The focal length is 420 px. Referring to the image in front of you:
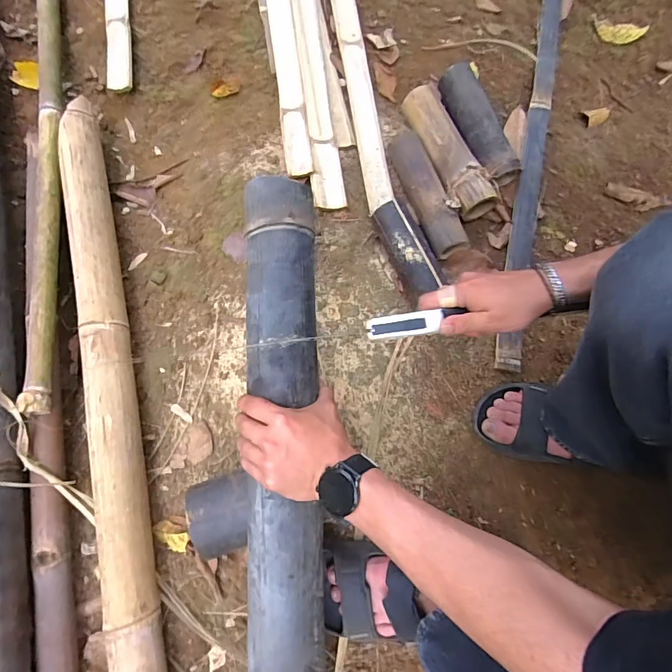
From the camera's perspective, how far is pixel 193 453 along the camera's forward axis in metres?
0.617

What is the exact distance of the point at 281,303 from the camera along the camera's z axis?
0.450 meters

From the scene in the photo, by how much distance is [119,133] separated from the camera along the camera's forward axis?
76.1 cm

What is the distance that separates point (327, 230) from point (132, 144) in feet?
1.290

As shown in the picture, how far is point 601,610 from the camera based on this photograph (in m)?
0.279

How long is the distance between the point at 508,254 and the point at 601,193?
0.222 meters

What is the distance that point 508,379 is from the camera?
65.1 centimetres

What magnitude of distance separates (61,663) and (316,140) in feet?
2.794

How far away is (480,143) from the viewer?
2.350ft

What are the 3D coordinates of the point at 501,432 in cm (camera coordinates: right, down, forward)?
(23.4, 13.7, 58.9)

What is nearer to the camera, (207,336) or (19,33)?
(207,336)

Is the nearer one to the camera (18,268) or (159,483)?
(159,483)

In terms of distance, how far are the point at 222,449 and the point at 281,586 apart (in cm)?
24.6

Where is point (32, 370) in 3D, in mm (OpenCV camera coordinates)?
(-413, 47, 567)

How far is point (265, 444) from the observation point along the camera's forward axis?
404mm

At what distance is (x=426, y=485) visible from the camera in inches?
23.48

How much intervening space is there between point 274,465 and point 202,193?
1.745 feet

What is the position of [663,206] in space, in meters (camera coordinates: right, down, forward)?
(0.564, -0.222, 0.716)

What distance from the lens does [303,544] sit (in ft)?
1.414

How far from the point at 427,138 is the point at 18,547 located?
0.834 metres

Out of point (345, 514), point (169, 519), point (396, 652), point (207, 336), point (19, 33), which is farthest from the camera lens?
point (19, 33)

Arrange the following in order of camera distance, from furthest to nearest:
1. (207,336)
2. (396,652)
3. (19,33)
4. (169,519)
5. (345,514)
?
1. (19,33)
2. (207,336)
3. (169,519)
4. (396,652)
5. (345,514)

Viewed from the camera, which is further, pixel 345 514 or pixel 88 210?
pixel 88 210
